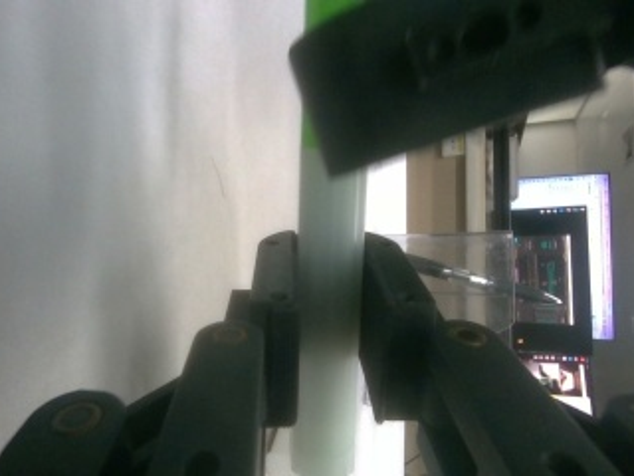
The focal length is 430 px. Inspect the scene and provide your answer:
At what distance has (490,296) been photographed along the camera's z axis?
0.295m

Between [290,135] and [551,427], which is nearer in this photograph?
[551,427]

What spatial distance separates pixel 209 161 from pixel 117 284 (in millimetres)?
56

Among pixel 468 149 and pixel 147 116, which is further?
pixel 468 149

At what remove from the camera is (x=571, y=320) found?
159.8 centimetres

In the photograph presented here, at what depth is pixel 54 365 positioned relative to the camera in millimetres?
89

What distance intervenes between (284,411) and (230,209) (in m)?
0.094

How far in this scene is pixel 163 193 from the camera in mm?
123

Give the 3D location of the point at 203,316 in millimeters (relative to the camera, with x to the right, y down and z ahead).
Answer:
(-38, 26, 140)

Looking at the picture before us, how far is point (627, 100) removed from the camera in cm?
351.3

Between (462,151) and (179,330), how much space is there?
4.970ft

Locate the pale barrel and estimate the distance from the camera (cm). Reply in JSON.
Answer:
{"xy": [327, 227], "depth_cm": 8.2}

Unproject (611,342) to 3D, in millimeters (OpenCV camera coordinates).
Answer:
(2323, 826, 3567)

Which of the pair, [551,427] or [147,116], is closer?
[551,427]

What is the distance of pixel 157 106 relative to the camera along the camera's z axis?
12.1 centimetres

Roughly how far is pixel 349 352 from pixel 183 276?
6.5 centimetres

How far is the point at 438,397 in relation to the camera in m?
0.069

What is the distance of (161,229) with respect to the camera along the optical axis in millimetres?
122
